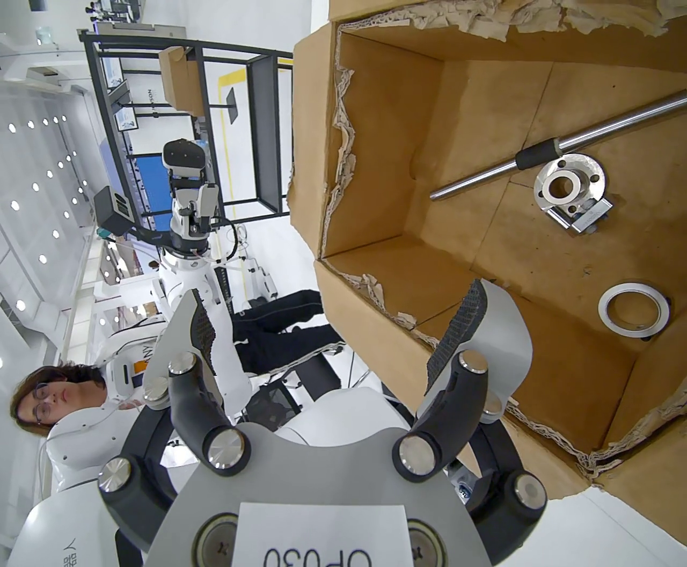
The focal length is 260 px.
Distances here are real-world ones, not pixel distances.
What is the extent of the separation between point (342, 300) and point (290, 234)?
198.1 centimetres

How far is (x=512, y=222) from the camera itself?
0.881ft

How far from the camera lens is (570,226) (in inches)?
8.50

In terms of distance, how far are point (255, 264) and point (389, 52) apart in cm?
300.9

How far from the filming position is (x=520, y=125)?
238 mm

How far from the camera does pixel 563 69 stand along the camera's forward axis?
19.5 centimetres

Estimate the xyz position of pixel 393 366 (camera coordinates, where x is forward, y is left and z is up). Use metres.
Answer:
(0.282, -0.069, -0.106)

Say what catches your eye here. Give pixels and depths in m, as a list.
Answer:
- rod [563, 144]: 0.205 m

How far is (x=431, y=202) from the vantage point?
1.136 ft

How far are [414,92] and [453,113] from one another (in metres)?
0.053

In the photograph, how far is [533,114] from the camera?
22.6 cm

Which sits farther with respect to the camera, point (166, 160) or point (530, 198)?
point (166, 160)

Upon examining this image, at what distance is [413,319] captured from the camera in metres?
0.253

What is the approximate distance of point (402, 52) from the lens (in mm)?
249

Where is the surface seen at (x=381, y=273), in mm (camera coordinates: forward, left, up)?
(315, -62, -1)

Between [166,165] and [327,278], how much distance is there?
11.24 inches

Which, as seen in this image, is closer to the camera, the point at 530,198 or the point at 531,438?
the point at 531,438

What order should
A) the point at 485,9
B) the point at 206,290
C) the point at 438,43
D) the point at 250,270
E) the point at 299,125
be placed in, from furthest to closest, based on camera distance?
the point at 250,270
the point at 206,290
the point at 299,125
the point at 438,43
the point at 485,9
